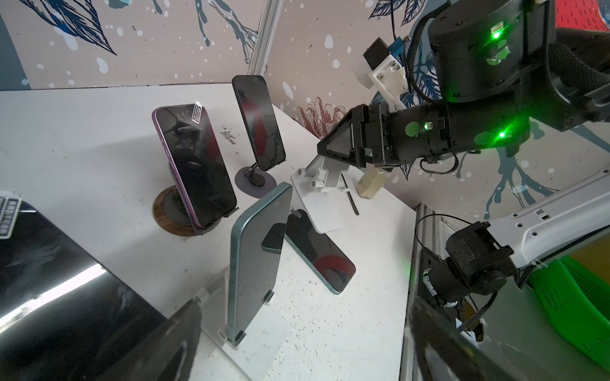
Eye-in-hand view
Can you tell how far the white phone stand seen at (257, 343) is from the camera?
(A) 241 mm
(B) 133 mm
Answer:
A
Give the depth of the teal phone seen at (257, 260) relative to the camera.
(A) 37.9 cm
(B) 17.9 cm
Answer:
B
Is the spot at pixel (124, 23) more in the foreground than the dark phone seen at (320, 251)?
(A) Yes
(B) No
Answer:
B
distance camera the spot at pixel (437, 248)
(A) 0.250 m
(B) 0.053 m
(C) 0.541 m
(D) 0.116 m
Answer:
C
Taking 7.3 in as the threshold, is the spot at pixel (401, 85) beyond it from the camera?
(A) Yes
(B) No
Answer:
A
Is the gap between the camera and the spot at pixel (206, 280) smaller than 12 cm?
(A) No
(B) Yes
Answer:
A
